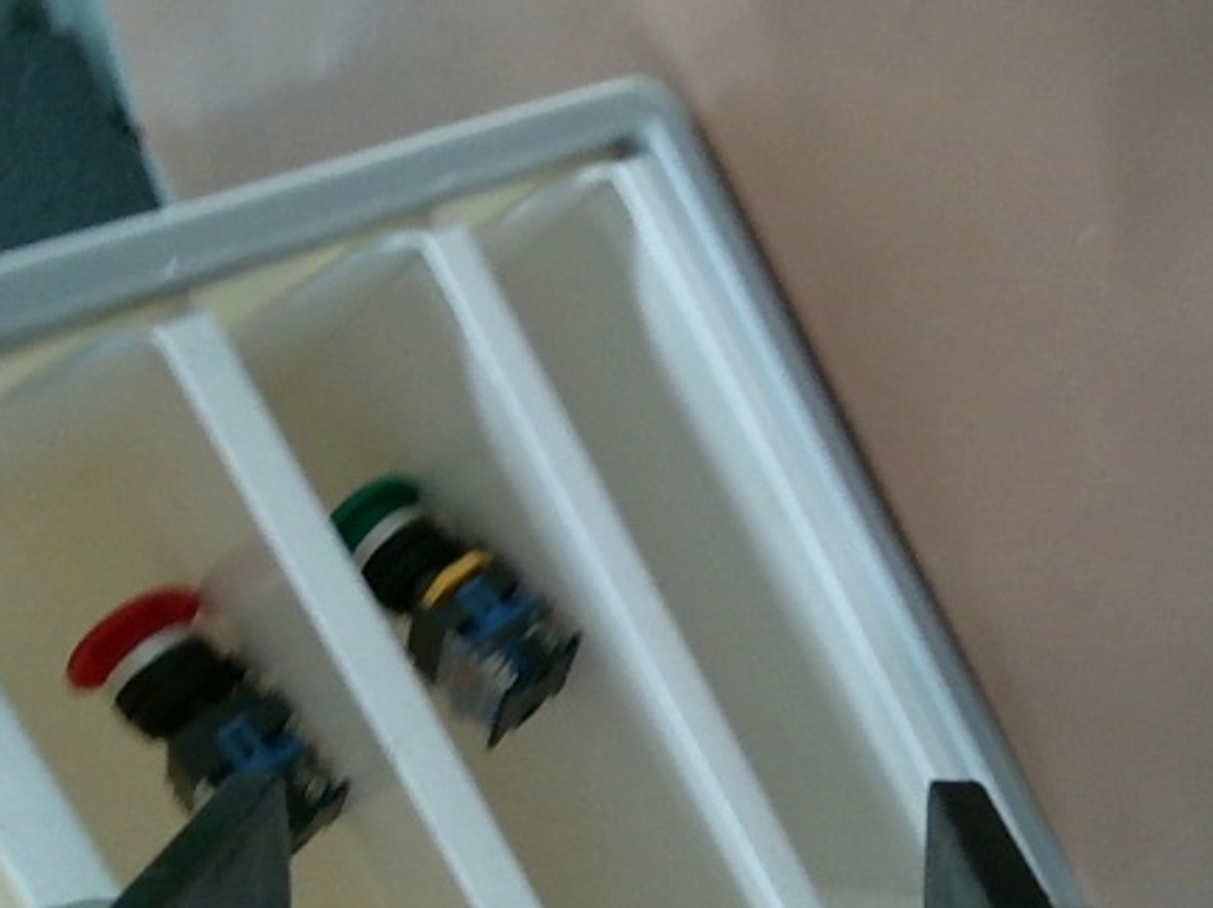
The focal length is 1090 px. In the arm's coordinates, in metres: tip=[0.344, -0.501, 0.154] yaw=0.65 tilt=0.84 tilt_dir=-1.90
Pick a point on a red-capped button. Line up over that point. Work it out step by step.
Red-capped button: at (133, 634)
Spot straight below the gripper: (1077, 438)
Offset right in the image ≈ -0.181 m
Offset up in the image ≈ -0.056 m
Image right, in the arm's axes = (cos(yaw), sin(yaw)) = (cos(0.65), sin(0.65)) = (0.796, 0.605)
Image up, in the arm's axes = (-sin(yaw), cos(yaw)) = (-0.605, 0.796)
Move = offset right × image right + offset up × image up = -0.181 × (0.796, 0.605) + (-0.056) × (-0.605, 0.796) = (-0.110, -0.154) m
Goal = tip + move = (0.344, -0.501) + (-0.110, -0.154) = (0.234, -0.655) m
Length of the move = √((-0.110)² + (-0.154)²) = 0.189 m
Already lined up (within 0.02 m)? 0.189 ≥ 0.02, so no
